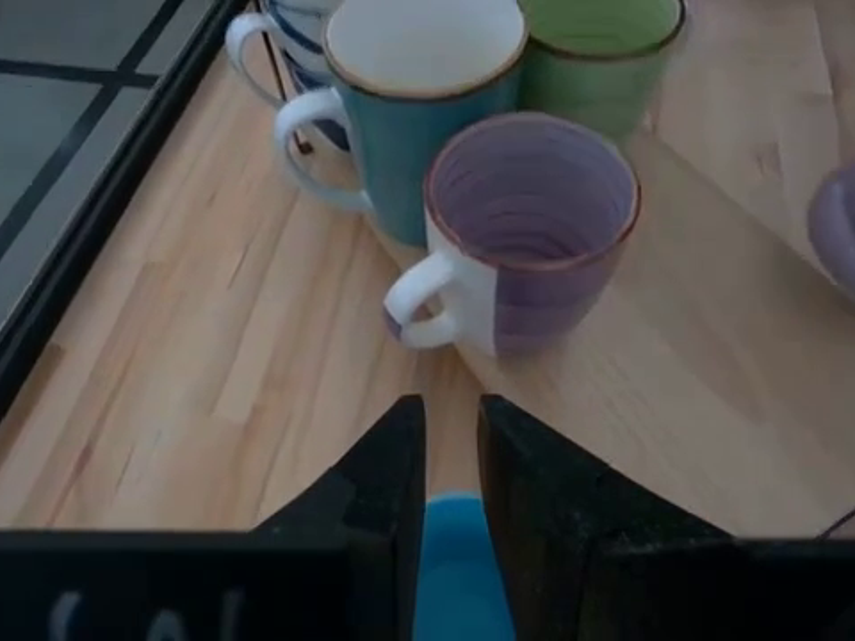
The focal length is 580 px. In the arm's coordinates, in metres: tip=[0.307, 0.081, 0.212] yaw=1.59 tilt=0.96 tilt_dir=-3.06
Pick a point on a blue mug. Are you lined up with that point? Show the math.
Blue mug: at (456, 561)
Going straight down, the gripper lands at: (464, 608)
Offset right in the image: about -0.003 m
Offset up in the image: about 0.021 m
Image right, in the arm's axes = (cos(yaw), sin(yaw)) = (cos(1.59), sin(1.59)) = (-0.019, 1.000)
Image up, in the arm's axes = (-sin(yaw), cos(yaw)) = (-1.000, -0.019)
Move = offset right * image right + offset up * image up = -0.003 * (-0.019, 1.000) + 0.021 * (-1.000, -0.019) = (-0.021, -0.003) m
Goal = tip + move = (0.307, 0.081) + (-0.021, -0.003) = (0.286, 0.078) m
Length of the move = sqrt((-0.021)^2 + (-0.003)^2) = 0.021 m
Lined up (within 0.02 m)? 0.021 >= 0.02, so no
